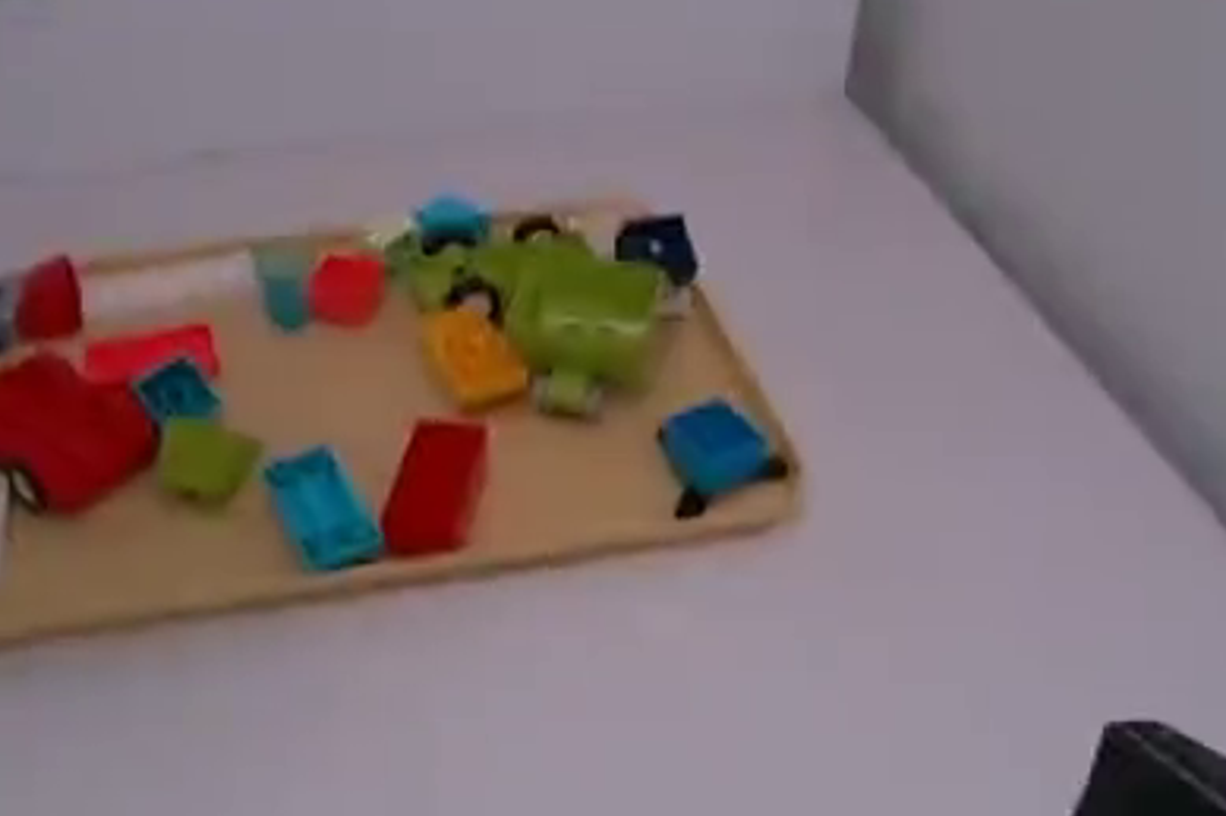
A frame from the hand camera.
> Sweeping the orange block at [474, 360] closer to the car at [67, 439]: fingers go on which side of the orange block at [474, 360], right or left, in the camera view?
right
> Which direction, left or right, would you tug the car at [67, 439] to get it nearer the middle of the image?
right
